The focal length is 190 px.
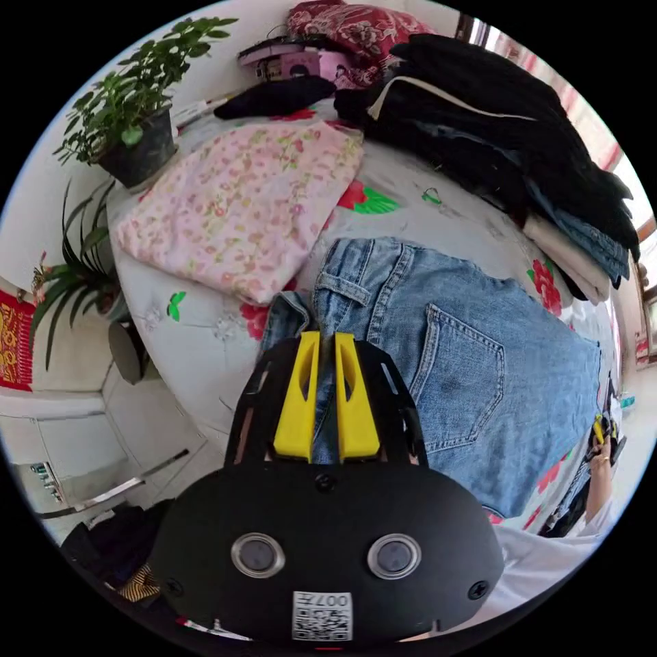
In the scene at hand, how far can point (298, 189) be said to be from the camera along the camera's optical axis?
21.5cm

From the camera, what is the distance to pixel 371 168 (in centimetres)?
26.6

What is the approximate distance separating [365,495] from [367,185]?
1.185 ft

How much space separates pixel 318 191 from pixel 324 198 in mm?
12

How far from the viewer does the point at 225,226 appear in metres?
0.215

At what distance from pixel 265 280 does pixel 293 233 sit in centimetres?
7.6

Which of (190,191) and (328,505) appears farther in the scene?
(190,191)

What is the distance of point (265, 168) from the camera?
0.740 ft

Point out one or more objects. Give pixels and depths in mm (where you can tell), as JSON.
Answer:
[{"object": "folded pink floral cloth", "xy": [239, 204], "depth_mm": 223}, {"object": "flowered bed", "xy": [204, 341], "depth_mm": 198}, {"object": "blue jeans", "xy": [465, 355]}]

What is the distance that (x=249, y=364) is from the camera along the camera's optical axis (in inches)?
7.76

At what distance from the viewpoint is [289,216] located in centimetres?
21.3

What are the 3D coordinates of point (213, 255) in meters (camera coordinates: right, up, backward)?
(-0.142, 0.095, -0.199)

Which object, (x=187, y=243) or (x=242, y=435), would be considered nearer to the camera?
(x=242, y=435)

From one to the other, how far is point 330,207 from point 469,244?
228 mm

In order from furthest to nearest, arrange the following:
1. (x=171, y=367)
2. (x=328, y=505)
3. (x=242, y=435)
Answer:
(x=171, y=367), (x=242, y=435), (x=328, y=505)

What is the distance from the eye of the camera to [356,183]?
0.255 meters

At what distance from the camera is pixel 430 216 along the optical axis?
25.2 cm

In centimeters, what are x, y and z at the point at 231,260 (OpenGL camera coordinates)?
(-11.6, 8.6, -20.1)
